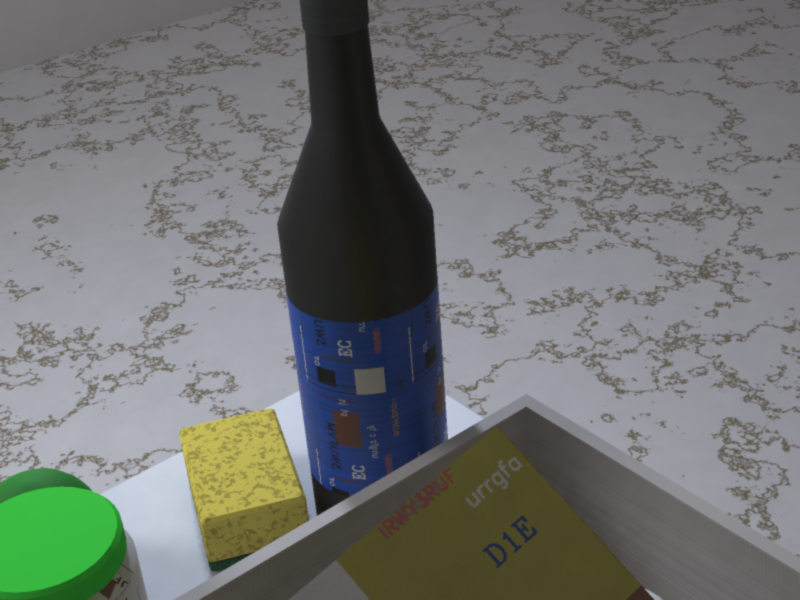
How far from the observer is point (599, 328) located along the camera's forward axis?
212.7cm

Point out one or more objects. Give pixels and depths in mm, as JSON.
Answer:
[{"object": "sponge", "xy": [242, 485], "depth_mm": 698}]

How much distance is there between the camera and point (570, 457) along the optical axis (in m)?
0.663

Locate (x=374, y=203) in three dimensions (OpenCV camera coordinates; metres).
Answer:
(-0.012, -0.044, 0.596)

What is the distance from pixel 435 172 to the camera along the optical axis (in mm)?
2651

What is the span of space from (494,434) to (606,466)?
0.176 metres

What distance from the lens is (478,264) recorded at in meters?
2.328

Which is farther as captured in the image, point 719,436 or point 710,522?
point 719,436

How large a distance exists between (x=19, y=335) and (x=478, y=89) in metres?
1.256

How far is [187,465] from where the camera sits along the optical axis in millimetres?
719

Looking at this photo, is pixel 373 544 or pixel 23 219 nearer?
pixel 373 544

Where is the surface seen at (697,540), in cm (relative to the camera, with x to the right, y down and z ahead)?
(13.9, 11.2, 60.8)

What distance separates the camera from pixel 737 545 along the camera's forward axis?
23.12 inches

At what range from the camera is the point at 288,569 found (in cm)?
60.4

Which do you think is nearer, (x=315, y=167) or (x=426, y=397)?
(x=315, y=167)

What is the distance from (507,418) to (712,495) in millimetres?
1173

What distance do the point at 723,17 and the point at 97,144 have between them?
62.20 inches

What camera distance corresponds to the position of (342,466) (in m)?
0.668
